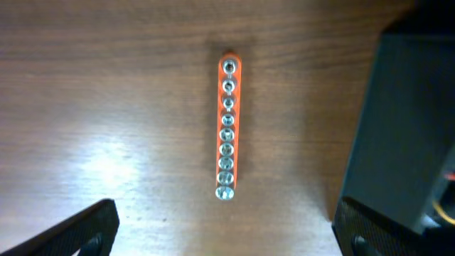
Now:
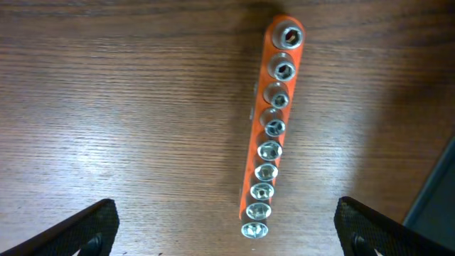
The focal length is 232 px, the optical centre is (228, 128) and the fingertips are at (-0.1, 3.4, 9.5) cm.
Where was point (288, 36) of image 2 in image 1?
[229, 66]
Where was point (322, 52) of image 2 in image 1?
[258, 74]
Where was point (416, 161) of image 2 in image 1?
[336, 145]
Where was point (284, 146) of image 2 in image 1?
[243, 135]
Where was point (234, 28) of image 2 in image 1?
[203, 60]
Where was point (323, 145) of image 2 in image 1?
[270, 134]
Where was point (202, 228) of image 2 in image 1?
[193, 199]
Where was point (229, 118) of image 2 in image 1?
[204, 116]
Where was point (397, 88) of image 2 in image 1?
[310, 95]
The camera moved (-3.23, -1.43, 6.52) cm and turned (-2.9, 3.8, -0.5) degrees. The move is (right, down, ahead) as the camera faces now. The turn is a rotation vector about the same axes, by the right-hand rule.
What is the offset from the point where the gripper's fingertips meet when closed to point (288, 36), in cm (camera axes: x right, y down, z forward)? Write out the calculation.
In image 1: (229, 66)
Lens distortion: small
With the camera's turn undone = (229, 66) rotated by (2.9, -3.8, 0.5) degrees = (214, 53)
Disparity in x = 214 - 288 = -74 px
Pixels from centre = 214 - 228 = -14 px
Depth = (focal length · move right - pixels from centre · move ahead) / disparity = (232 · (-3.23) - (-14) · 6.52) / (-74) = (-749.36 - (-91.28)) / (-74) = -658.08 / (-74) = 8.9 cm
Right of the camera = (x - centre x) · depth / focal length = (288 - 228) · 8.9 / 232 = 2.3 cm
Down from the camera = (y - centre y) · depth / focal length = (36 - 128) · 8.9 / 232 = -3.5 cm
Offset = (right, down, depth) - fingertips = (2.3, -3.5, 8.9) - (-0.1, 3.4, 9.5) = (2.4, -6.9, -0.6) cm
Between the fingers? no
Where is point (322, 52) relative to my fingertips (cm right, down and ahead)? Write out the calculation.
In image 1: (258, 74)
Lens distortion: small
With the camera's turn undone = (258, 74) rotated by (2.9, -3.8, 0.5) degrees = (243, 62)
Disparity in x = 243 - 322 = -79 px
Pixels from centre = 243 - 228 = 15 px
Depth = (focal length · move right - pixels from centre · move ahead) / disparity = (232 · (-3.23) - 15 · 6.52) / (-79) = (-749.36 - 97.8) / (-79) = -847.16 / (-79) = 10.7 cm
Right of the camera = (x - centre x) · depth / focal length = (322 - 228) · 10.7 / 232 = 4.3 cm
Down from the camera = (y - centre y) · depth / focal length = (52 - 128) · 10.7 / 232 = -3.5 cm
Offset = (right, down, depth) - fingertips = (4.3, -3.5, 10.7) - (-0.1, 3.4, 9.5) = (4.4, -6.9, 1.2) cm
Between the fingers? no
